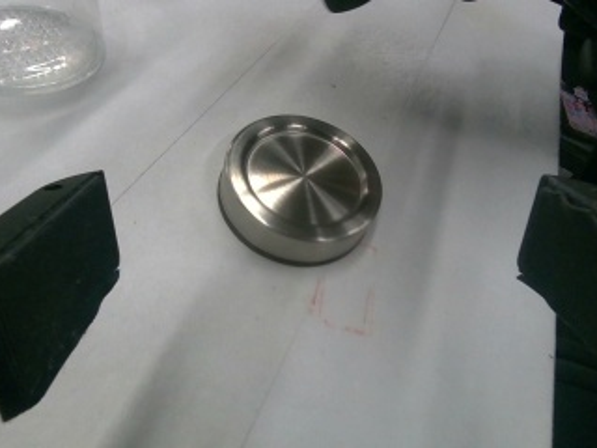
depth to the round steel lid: 18 cm
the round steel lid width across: 7 cm
